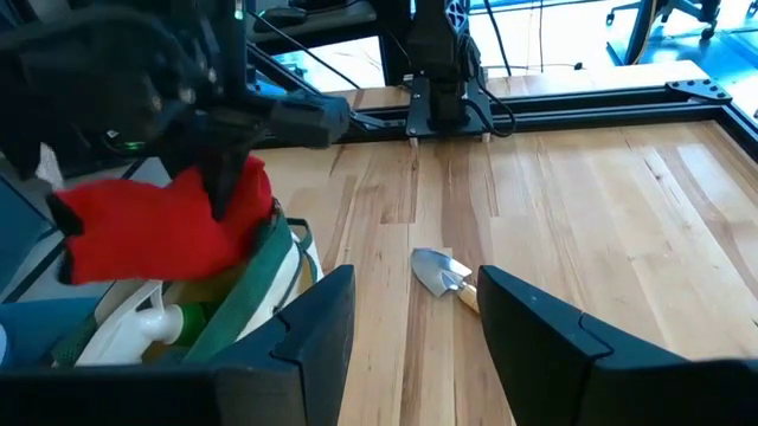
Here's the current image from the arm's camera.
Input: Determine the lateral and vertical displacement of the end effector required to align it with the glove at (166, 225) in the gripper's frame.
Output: left 14.2 centimeters, down 3.1 centimeters
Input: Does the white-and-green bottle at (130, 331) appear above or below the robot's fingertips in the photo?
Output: below
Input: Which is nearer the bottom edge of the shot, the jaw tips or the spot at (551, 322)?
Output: the spot at (551, 322)
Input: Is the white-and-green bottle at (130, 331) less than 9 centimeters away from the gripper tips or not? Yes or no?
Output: no
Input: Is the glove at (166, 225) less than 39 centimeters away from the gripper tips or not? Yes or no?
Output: yes
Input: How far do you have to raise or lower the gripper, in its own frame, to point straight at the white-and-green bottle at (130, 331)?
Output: down 9.8 centimeters
